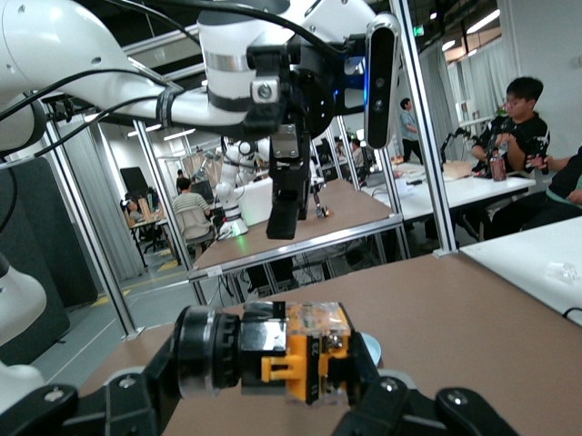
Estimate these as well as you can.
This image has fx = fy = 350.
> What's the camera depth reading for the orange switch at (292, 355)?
12.6 cm
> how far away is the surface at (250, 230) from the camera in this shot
268.2 cm
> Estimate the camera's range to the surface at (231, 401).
74.7 cm
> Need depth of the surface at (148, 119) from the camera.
38.6 cm
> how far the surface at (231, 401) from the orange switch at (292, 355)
72.1 cm
